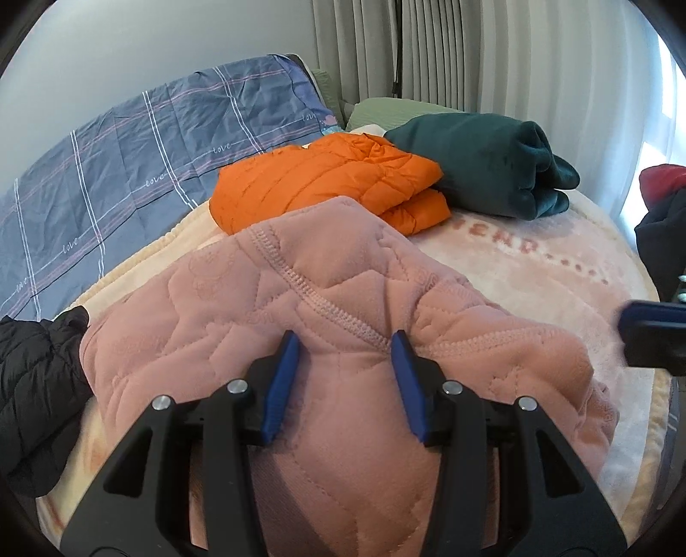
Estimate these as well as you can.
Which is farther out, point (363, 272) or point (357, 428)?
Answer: In terms of distance to the camera, between point (363, 272) and point (357, 428) the larger belongs to point (363, 272).
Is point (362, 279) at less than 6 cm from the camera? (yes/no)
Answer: No.
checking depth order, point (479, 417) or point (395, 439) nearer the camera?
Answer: Comparing point (479, 417) with point (395, 439), the nearer to the camera is point (479, 417).
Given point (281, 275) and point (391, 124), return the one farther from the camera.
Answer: Of the two, point (281, 275) and point (391, 124), the farther is point (391, 124).
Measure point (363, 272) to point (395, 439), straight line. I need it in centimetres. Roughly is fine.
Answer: Taking depth into account, point (363, 272) and point (395, 439) are 9 cm apart.
